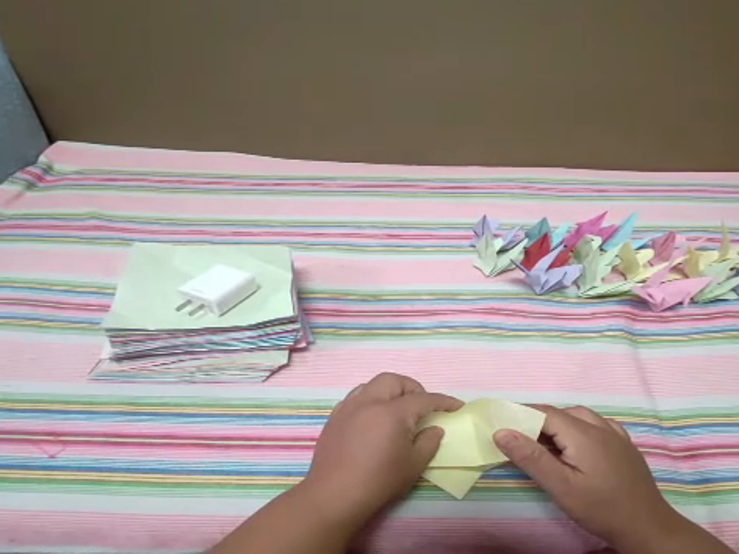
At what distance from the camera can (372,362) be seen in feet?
1.379

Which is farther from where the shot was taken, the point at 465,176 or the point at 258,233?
the point at 465,176

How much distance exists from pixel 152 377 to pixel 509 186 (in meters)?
0.553

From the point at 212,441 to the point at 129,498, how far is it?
0.065 metres

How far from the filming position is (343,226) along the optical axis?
2.101ft

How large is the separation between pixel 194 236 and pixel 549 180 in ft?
1.622

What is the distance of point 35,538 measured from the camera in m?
0.357

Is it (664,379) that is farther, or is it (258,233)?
(258,233)

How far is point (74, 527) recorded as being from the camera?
0.347 m

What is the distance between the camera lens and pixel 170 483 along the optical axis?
1.137ft

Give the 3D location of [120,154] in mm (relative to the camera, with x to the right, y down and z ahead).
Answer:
(-379, -250, 824)

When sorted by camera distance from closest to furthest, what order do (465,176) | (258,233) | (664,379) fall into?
(664,379) → (258,233) → (465,176)

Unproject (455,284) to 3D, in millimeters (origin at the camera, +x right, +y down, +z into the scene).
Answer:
(93, 11, 525)

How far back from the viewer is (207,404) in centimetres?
39.6

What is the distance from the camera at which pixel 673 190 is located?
2.302 feet

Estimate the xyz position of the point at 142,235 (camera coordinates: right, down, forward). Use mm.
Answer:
(-267, -64, 631)

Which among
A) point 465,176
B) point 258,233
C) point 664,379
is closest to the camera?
point 664,379

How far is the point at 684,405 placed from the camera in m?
0.385

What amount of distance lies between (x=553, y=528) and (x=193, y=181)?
2.198 feet

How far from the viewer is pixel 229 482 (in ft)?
1.128

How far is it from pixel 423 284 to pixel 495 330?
0.370 ft

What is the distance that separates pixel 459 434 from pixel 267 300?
20.3 centimetres
